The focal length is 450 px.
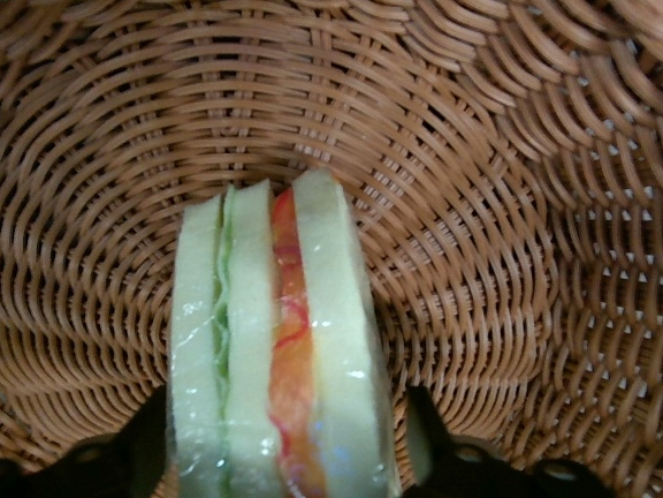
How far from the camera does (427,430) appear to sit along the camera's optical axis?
4.76 inches

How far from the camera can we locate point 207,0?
0.379ft

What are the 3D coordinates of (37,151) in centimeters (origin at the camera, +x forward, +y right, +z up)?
(13.2, -8.8, 2.9)

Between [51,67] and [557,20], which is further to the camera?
[51,67]

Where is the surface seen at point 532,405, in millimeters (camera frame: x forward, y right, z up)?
(169, 77, -60)

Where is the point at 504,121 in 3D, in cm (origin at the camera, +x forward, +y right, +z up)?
(13.0, 5.0, 3.7)

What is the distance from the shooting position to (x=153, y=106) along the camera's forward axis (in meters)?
0.128

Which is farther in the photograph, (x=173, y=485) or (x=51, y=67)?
(x=51, y=67)

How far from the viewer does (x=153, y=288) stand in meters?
0.153

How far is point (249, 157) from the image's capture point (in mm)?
134

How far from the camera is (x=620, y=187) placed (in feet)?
0.388

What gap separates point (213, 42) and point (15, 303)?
4.50 inches

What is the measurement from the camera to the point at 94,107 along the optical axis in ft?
0.418

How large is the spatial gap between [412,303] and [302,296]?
0.061m

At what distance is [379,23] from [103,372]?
152mm

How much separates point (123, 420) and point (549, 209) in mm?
177

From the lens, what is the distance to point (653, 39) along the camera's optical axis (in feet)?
0.287

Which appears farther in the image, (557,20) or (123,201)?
(123,201)

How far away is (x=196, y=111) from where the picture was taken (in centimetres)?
12.9

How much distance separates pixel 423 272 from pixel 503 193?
36 millimetres

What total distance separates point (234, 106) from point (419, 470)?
0.117 m
